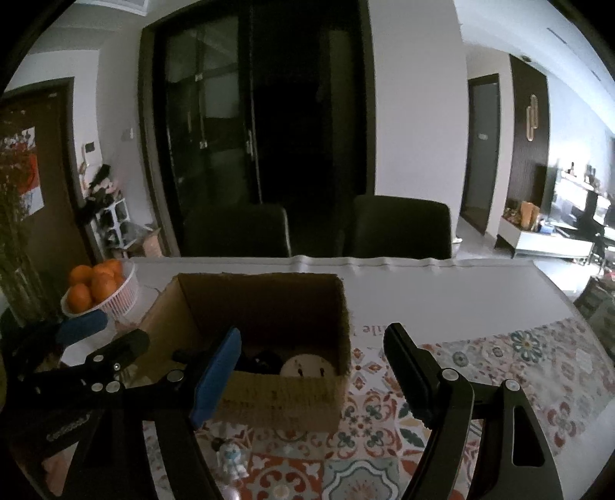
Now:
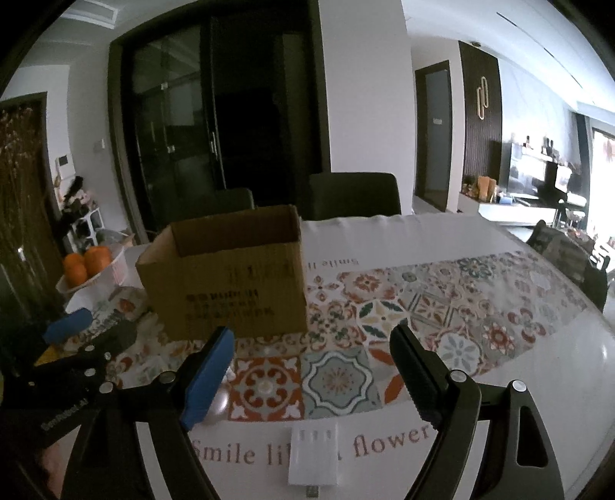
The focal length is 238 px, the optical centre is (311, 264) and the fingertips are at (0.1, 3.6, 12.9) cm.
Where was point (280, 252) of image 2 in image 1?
[318, 385]
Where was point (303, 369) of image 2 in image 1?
[326, 477]
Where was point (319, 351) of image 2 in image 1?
[346, 459]
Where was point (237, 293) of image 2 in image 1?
[256, 405]
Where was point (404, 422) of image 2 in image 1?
out of view
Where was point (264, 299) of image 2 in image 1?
[290, 412]
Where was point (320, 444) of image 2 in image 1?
out of view
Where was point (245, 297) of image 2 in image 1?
[265, 408]
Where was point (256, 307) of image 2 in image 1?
[280, 415]
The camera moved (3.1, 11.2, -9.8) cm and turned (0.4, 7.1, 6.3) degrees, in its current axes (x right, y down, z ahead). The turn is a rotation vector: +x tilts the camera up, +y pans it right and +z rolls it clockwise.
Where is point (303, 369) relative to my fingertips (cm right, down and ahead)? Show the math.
Same point in image 1: (326, 477)
Lens distortion: too large to triangulate
Depth by eye: about 29.1 cm
Right of the camera: about -1.0 cm
Down from the camera: about 13.7 cm
From the fingertips = (right, down, depth) - fingertips = (-1.0, 13.7, 29.1) - (0.1, 3.6, 12.9) = (-1.1, 10.1, 16.2) cm
If I closed now, would that point be between the fingertips? no
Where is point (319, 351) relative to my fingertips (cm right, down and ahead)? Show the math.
Same point in image 1: (346, 459)
Lens distortion: too large to triangulate
Depth by eye: about 31.4 cm
Right of the camera: about 1.1 cm
Down from the camera: about 12.0 cm
From the fingertips = (right, down, depth) - fingertips = (1.1, 12.0, 31.4) - (0.1, 3.6, 12.9) = (1.0, 8.4, 18.5) cm
If I closed now, would that point be between the fingertips? no
